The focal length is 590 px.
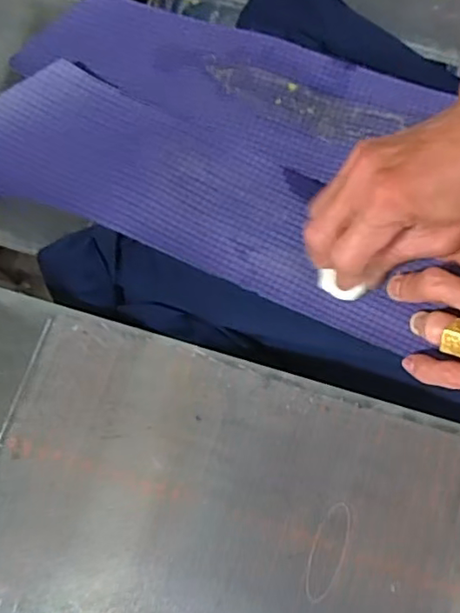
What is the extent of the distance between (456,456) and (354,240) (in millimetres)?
145

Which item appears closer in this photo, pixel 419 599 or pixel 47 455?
pixel 419 599

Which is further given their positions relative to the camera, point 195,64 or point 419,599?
point 195,64

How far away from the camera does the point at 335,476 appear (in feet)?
1.131

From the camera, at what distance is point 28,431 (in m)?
0.381

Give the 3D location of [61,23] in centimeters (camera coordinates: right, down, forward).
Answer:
(-11.2, -19.2, 46.9)

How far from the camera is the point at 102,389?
0.385 meters

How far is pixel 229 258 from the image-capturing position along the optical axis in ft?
1.301

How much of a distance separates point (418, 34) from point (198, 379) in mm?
287

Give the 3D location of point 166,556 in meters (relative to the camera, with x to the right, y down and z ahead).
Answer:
(-0.037, 0.150, 0.343)

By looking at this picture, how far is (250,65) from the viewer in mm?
433

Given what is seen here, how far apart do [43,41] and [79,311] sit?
0.197 meters

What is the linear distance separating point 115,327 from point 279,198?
136mm

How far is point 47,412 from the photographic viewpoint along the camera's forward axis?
384mm

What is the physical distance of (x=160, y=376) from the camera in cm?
38.0

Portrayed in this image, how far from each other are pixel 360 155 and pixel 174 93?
0.169 m

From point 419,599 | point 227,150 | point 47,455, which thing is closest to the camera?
point 419,599

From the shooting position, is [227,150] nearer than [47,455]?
No

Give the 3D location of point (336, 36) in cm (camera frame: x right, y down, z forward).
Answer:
(7.9, -18.9, 44.5)

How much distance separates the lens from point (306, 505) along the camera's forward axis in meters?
0.341

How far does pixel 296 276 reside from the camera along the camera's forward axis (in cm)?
38.6

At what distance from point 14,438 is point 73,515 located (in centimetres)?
6.1

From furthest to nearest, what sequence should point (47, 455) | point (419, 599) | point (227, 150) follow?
point (227, 150)
point (47, 455)
point (419, 599)
